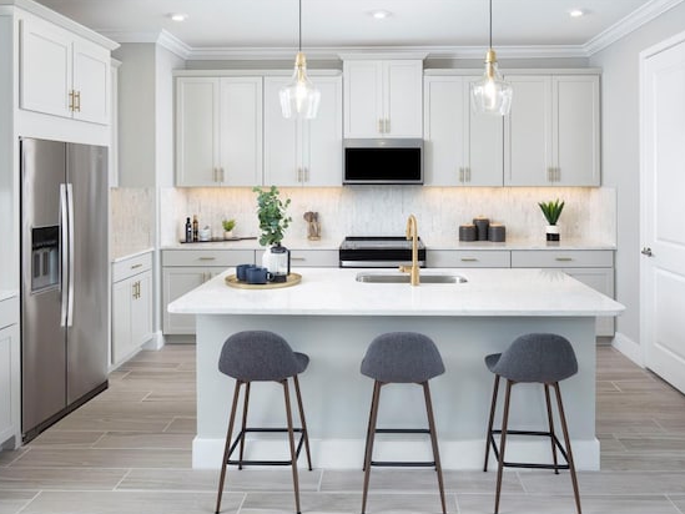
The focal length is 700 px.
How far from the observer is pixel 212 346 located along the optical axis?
3474mm

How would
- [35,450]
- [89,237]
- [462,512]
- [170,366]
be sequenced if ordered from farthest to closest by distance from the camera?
[170,366] > [89,237] > [35,450] > [462,512]

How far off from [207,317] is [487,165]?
143 inches

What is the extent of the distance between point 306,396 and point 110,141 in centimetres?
286

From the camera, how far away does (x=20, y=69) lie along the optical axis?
3742mm

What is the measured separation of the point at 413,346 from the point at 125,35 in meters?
4.23

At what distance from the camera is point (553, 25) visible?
221 inches

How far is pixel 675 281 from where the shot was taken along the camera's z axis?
4665 mm

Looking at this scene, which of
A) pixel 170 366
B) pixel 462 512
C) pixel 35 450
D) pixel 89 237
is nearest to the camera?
pixel 462 512

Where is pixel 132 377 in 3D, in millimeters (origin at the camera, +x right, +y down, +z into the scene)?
(-1551, 892, 5192)

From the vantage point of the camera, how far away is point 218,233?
6.84m

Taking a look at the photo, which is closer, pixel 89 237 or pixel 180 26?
pixel 89 237

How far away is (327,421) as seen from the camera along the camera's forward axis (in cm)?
348

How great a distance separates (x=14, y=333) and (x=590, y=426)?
2999mm

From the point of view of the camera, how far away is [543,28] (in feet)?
18.6

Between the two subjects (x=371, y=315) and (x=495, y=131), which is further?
(x=495, y=131)

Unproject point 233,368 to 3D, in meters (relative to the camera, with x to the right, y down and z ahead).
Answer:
(-0.47, 0.48, 3.03)

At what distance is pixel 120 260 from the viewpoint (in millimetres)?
5291

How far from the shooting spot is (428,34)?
5.89 meters

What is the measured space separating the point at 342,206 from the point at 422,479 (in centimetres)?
380

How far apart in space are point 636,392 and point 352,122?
3.28 m

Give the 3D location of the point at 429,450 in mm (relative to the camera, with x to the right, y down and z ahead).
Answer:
(434, 964, 3441)

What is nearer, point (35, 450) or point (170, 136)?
point (35, 450)
